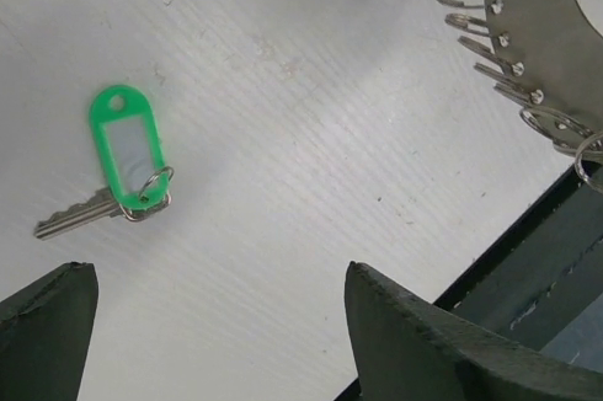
- If detections are sorted by top-left-origin y in descending order, which comes first, the bright green plastic tag at <123, 128> or the key at <102, 206>?
A. the key B. the bright green plastic tag
- A
- Would the key at <102, 206> have a bigger row number than the bright green plastic tag at <123, 128> in an image array where row 0 is the top?
A. no B. yes
- B
- In standard image coordinates, is the x value of the key at <102, 206> less than half the image width?
A. no B. yes
- B
- Between the key at <102, 206> and the image centre, which has the smaller pixel x-coordinate, the centre or the object?
A. the object B. the centre
- A
